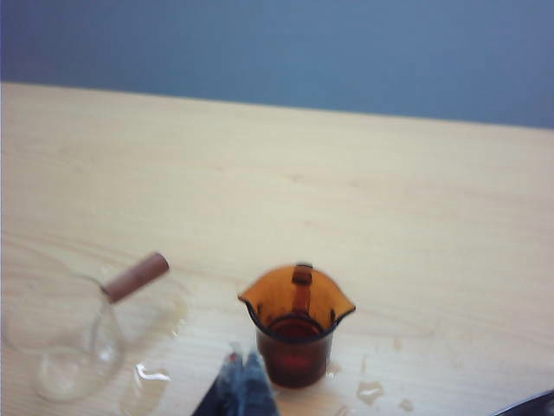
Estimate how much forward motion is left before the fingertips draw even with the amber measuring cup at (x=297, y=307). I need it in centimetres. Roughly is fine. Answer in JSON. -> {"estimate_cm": 14}
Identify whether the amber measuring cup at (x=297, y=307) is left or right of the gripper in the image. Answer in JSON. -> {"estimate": "right"}
